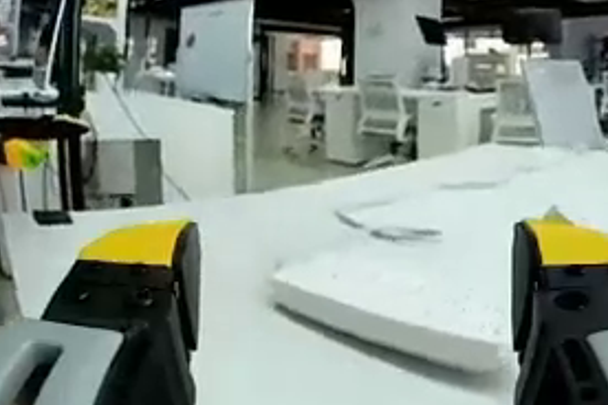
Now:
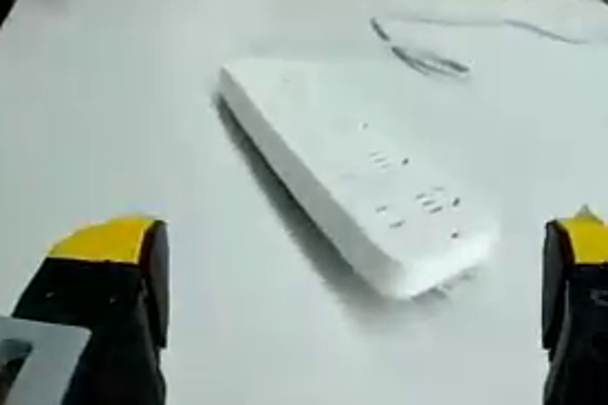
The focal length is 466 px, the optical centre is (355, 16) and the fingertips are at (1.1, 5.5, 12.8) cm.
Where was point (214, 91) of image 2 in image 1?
[271, 301]
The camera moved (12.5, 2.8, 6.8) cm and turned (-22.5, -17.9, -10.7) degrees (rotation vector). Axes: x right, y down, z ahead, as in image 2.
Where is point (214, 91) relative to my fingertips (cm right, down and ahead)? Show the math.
Same point in image 1: (271, 301)
Lens distortion: too large to triangulate
Estimated depth ≈ 35.1 cm
Right of the camera ≈ -11.0 cm
Down from the camera ≈ 5.9 cm
Offset = (right, down, depth) - fingertips = (-11.0, 5.9, 35.1) - (1.1, 5.5, 12.8) = (-12.1, 0.4, 22.3) cm
Would closing now pinch that exact spot? no
